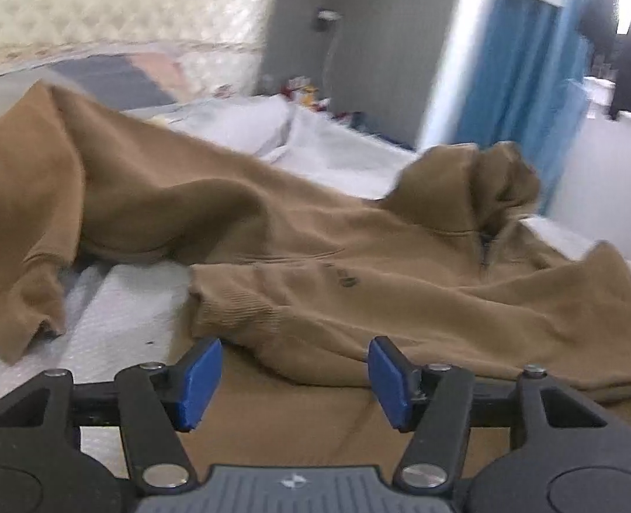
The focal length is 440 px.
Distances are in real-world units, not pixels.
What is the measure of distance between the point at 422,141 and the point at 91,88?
1228 millimetres

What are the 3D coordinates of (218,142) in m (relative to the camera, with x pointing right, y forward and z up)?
(-0.131, 0.570, 0.154)

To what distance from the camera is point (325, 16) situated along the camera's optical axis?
4.660ft

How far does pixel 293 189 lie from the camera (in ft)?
1.782

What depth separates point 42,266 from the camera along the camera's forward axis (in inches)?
10.84

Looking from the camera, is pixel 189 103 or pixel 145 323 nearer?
pixel 145 323

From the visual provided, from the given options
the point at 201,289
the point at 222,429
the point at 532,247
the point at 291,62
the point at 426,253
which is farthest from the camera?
the point at 291,62

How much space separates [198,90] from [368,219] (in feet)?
2.173

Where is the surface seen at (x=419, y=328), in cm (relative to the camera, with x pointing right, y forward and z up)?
(9.7, 39.9, -6.7)

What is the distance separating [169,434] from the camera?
7.2 centimetres

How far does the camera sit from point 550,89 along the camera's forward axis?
186.7 cm

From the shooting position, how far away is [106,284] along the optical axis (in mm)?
343

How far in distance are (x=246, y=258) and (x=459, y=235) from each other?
333 millimetres

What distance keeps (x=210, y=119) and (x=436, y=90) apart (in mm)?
1101

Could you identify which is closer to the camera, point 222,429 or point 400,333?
point 222,429

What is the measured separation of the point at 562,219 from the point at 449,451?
2497mm

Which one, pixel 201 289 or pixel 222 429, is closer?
pixel 222 429

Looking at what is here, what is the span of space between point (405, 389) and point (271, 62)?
1.348 metres

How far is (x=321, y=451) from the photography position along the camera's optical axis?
0.884 ft

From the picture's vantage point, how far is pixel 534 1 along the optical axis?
1762 mm

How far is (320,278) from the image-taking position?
401 mm

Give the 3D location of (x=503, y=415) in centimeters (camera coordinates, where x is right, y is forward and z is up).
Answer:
(4.4, 9.1, -3.7)

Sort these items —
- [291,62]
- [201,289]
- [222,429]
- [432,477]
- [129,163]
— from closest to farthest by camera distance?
1. [432,477]
2. [222,429]
3. [201,289]
4. [129,163]
5. [291,62]
